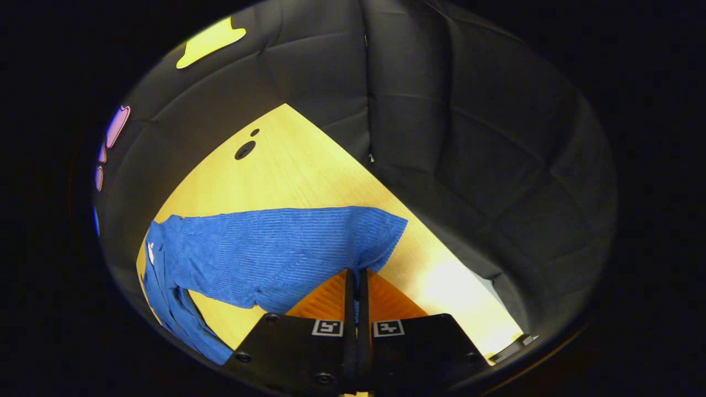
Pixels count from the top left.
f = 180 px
**Is it the case that the sleeve at [287, 248] is closer to the camera than point [297, 186]?
A. No B. Yes**
B

**Is it the case that the yellow table at [287, 160] is closer to the camera than point [473, 221]?
A. Yes B. No**
A

**Is it the case that point [395, 74] is closer to the camera than point [290, 235]?
A. Yes B. No**
B

**Is it the case that point [222, 229] is closer to the camera than point [448, 278]?
A. No B. Yes**
A

**Give me the range from the camera to point [356, 82].
A. 1406 millimetres B. 947 millimetres C. 638 millimetres D. 430 millimetres**
D

